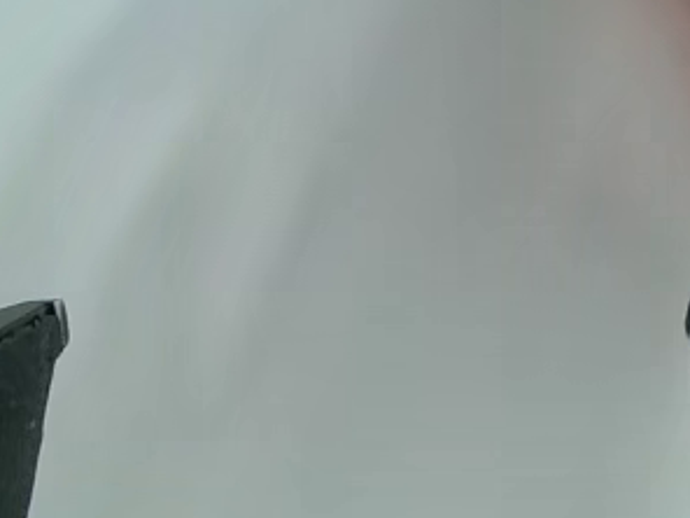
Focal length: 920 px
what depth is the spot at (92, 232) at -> Somewhere near 7.5 in.
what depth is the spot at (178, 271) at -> Somewhere near 7.3 in.
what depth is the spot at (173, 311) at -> Somewhere near 7.2 in.
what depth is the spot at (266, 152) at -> Somewhere near 7.9 in.
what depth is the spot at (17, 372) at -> Somewhere near 3.5 in.
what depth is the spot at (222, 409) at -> Somewhere near 6.7 in.
